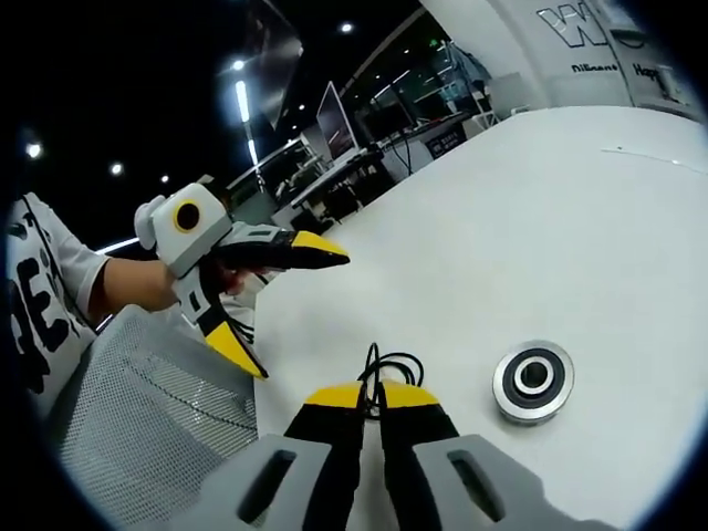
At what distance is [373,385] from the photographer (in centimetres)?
14.7

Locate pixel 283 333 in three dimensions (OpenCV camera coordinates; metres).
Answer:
(-0.100, 0.078, 0.276)

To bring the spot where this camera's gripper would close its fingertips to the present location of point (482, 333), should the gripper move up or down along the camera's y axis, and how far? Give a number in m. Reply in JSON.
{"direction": "up", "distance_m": 0.023}

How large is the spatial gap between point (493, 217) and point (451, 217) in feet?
0.20

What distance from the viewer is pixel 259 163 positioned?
159.68 inches

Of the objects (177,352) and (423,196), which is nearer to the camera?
(177,352)

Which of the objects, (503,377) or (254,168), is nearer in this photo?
(503,377)

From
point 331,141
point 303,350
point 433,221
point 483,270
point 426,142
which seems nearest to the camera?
point 483,270

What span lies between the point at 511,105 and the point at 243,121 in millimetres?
3570

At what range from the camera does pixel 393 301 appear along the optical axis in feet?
0.69

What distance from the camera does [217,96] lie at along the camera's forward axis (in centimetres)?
195.3

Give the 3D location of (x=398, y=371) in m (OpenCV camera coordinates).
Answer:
(0.024, 0.066, 0.146)

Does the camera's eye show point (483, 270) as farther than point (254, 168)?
No

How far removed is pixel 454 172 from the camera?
420mm

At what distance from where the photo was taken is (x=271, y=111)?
2.285 ft

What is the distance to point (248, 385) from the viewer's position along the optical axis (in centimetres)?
22.7

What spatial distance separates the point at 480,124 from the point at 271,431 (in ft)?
7.94

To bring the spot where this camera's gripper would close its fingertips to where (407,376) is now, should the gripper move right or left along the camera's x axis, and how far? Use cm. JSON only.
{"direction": "right", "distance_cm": 2.4}

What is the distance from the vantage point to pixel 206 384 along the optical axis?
0.18m

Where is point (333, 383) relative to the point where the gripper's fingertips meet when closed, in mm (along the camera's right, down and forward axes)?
(-27, 25, 42)

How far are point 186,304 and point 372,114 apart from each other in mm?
2731

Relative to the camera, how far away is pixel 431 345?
0.15m

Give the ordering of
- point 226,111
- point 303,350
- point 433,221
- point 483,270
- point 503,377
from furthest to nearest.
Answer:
point 226,111
point 433,221
point 303,350
point 483,270
point 503,377

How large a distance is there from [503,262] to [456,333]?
0.245 feet

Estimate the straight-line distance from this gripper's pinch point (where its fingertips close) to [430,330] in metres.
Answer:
0.06

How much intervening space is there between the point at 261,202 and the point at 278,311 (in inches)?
167.45

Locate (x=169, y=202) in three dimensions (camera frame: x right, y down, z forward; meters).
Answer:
(-0.164, -0.058, 0.141)
